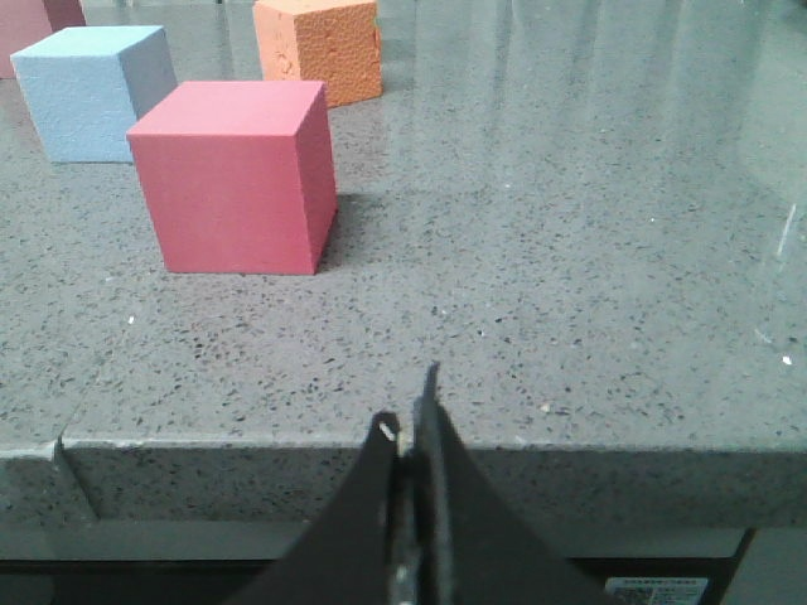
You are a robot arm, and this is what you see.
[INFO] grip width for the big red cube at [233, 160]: 8.0 centimetres.
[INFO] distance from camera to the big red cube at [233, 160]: 22.6 centimetres.
